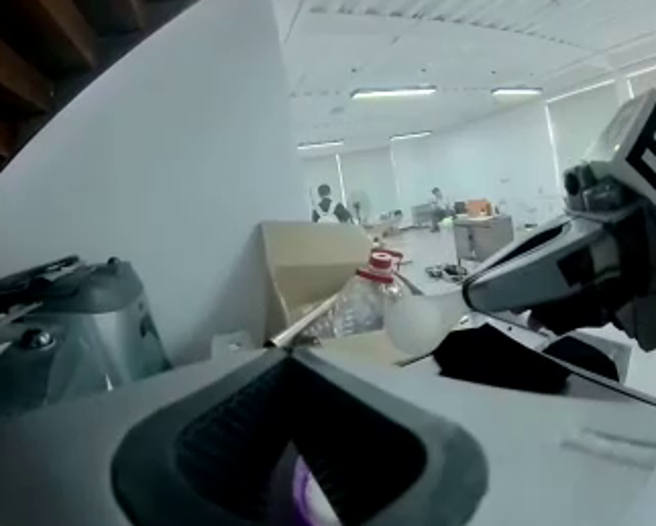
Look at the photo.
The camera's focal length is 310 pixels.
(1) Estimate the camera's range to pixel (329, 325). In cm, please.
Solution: 96.6cm
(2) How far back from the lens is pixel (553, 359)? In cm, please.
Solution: 51.9cm
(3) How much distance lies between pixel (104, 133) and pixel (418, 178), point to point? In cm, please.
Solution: 579.0cm
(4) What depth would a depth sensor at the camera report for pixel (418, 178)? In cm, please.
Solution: 597.4cm
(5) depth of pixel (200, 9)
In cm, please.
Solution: 105.7cm
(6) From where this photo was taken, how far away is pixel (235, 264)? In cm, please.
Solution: 140.0cm
